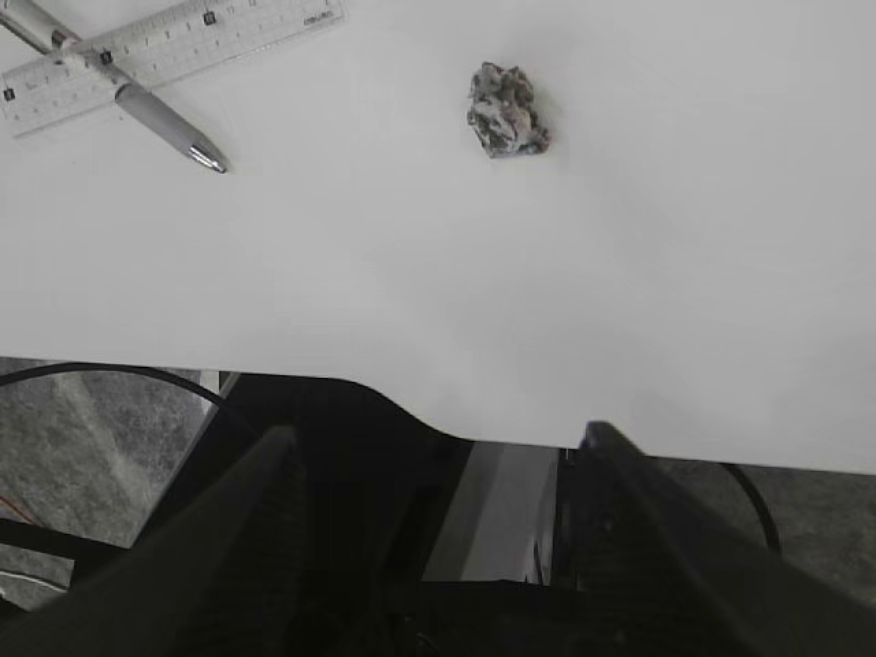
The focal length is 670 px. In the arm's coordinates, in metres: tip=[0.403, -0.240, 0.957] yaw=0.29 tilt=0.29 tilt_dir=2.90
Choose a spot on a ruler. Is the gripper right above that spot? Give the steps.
Ruler: at (164, 49)
Spot straight below the gripper: (527, 252)
Offset right in the image ≈ -0.159 m
Offset up in the image ≈ 0.081 m
Image right, in the arm's axes = (cos(yaw), sin(yaw)) = (cos(0.29), sin(0.29)) = (0.958, 0.286)
Image up, in the arm's axes = (-sin(yaw), cos(yaw)) = (-0.286, 0.958)
Move = offset right × image right + offset up × image up = -0.159 × (0.958, 0.286) + 0.081 × (-0.286, 0.958) = (-0.175, 0.032) m
Goal = tip + move = (0.403, -0.240) + (-0.175, 0.032) = (0.228, -0.208) m
Distance to move = √((-0.175)² + 0.032²) = 0.178 m
Lined up (within 0.02 m)? 0.178 ≥ 0.02, so no
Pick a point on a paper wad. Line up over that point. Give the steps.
Paper wad: at (508, 110)
Spot straight below the gripper: (527, 252)
Offset right in the image ≈ -0.007 m
Offset up in the image ≈ 0.057 m
Image right, in the arm's axes = (cos(yaw), sin(yaw)) = (cos(0.29), sin(0.29)) = (0.958, 0.286)
Image up, in the arm's axes = (-sin(yaw), cos(yaw)) = (-0.286, 0.958)
Move = offset right × image right + offset up × image up = -0.007 × (0.958, 0.286) + 0.057 × (-0.286, 0.958) = (-0.023, 0.053) m
Goal = tip + move = (0.403, -0.240) + (-0.023, 0.053) = (0.380, -0.187) m
Distance to move = √((-0.023)² + 0.053²) = 0.058 m
Lined up to begin with (within 0.02 m)? 0.058 ≥ 0.02, so no
